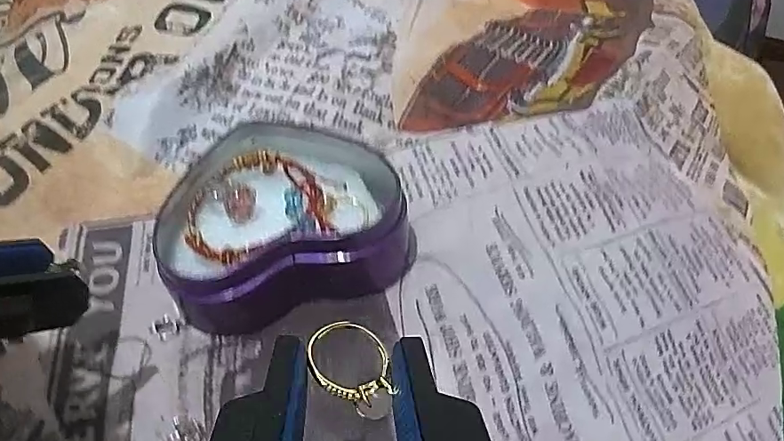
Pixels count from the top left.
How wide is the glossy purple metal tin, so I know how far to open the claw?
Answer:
Approximately 98 mm
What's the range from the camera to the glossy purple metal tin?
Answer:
Approximately 200 mm
